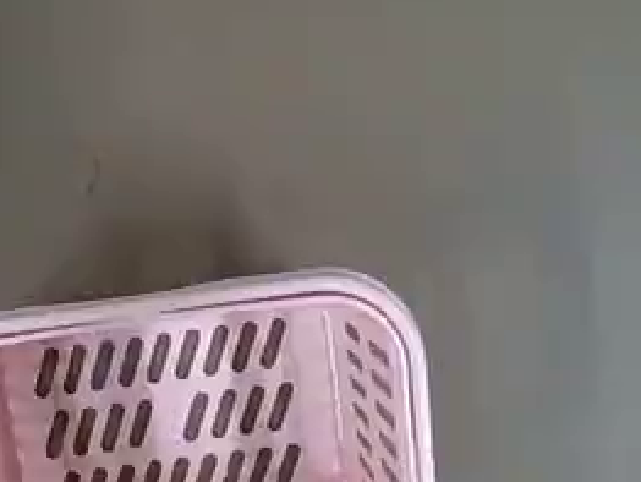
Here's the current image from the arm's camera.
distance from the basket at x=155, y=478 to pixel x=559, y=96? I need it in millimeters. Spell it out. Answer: three hundred forty-three millimetres
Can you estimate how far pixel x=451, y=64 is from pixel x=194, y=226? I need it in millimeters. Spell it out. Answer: one hundred eighty millimetres
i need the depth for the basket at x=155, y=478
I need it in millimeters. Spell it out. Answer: five hundred ninety-nine millimetres
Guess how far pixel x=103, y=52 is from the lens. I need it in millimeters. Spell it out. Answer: five hundred seventy-three millimetres
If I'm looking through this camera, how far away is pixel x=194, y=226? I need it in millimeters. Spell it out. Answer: five hundred eighty-seven millimetres
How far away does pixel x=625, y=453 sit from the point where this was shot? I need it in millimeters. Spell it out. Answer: six hundred twenty-seven millimetres
